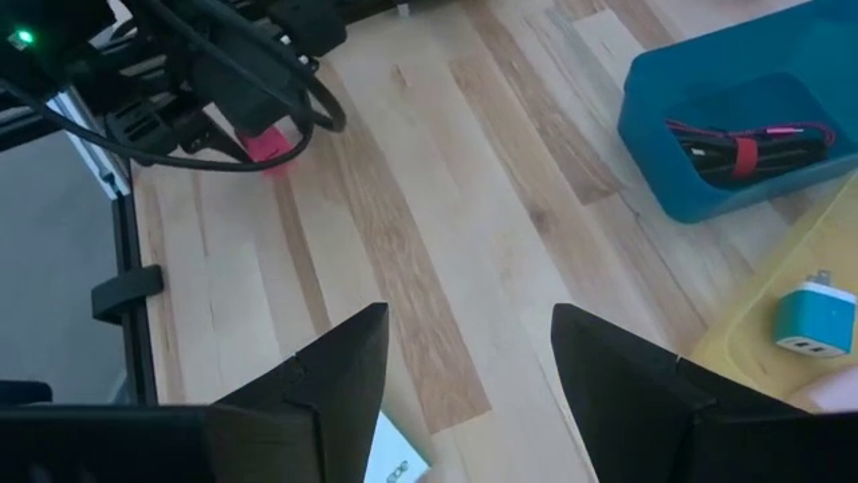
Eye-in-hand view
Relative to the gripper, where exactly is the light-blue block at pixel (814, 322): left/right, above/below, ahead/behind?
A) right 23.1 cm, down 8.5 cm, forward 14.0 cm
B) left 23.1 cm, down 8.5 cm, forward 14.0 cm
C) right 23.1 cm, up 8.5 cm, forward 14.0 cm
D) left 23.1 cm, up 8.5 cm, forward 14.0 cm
A

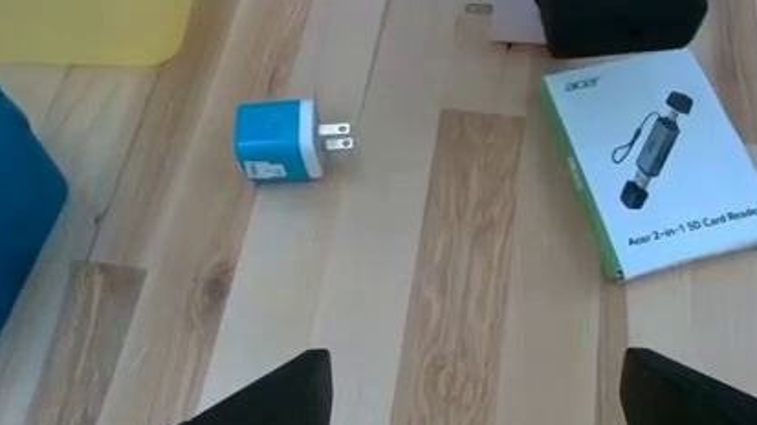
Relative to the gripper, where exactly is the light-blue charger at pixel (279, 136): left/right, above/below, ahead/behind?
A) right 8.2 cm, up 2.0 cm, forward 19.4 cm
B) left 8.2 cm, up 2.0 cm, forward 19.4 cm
B

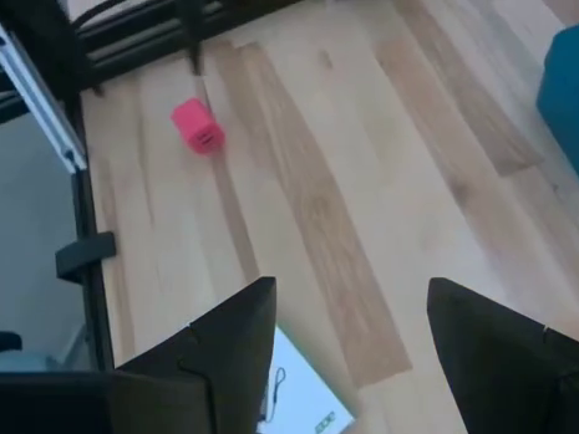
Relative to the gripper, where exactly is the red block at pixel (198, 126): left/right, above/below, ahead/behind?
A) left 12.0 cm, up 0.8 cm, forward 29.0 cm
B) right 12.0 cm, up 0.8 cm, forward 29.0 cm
A

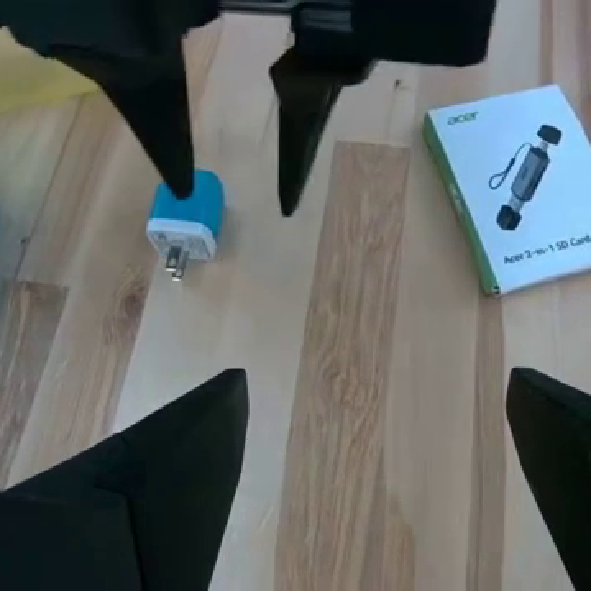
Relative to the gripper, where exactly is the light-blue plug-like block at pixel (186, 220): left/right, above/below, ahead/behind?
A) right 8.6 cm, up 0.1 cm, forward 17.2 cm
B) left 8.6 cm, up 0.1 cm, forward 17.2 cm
B

